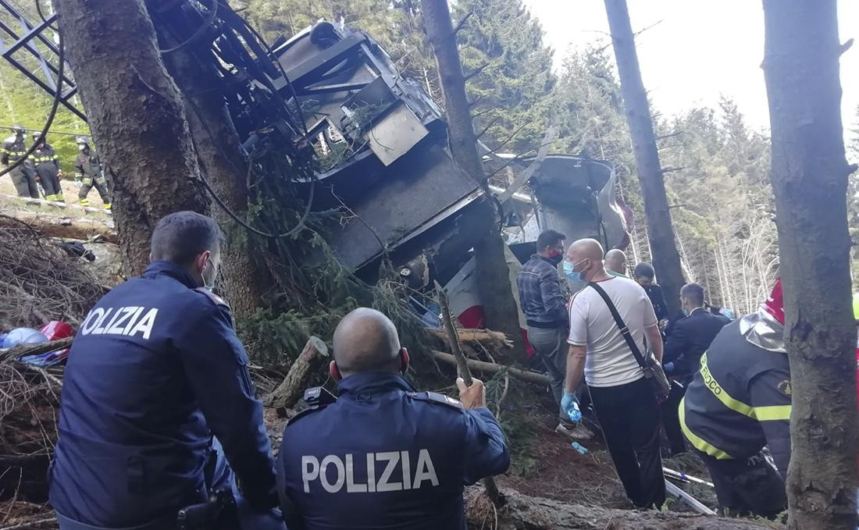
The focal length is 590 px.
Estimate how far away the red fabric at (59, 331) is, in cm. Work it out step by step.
Edge pixels: (42, 333), (72, 326)
Actual span ≈ 21.1 cm
Span in the image = √((72 − 42)² + (333 − 326)²) = 31 px
Distance = focal length × actual span / span in the image = 590 × 21.1 / 31 = 401.6 cm
